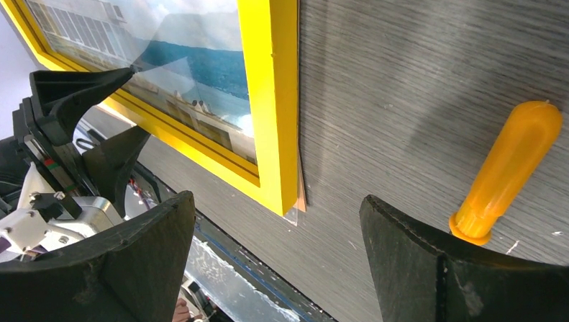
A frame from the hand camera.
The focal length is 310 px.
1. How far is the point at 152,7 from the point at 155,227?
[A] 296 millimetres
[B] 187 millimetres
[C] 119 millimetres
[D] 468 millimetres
B
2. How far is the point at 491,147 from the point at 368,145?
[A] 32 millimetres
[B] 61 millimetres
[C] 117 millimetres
B
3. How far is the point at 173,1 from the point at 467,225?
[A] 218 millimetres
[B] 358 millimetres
A
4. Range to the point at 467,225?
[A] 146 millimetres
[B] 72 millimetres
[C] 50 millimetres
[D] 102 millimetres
A
